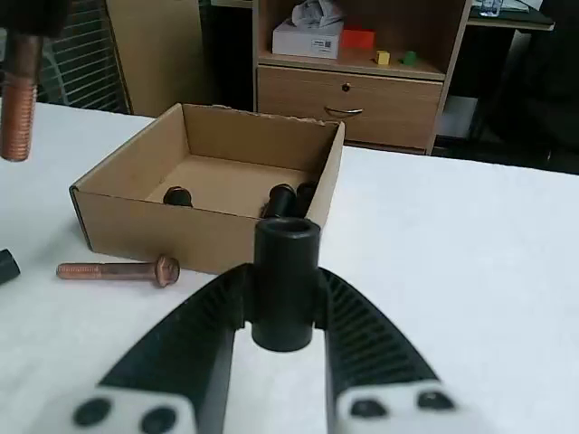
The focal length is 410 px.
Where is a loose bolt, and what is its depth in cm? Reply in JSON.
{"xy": [118, 269], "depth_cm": 25.0}
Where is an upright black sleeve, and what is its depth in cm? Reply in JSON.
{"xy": [285, 271], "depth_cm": 11.6}
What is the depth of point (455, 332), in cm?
23.6
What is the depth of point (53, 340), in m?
0.220
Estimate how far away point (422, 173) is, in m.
0.395
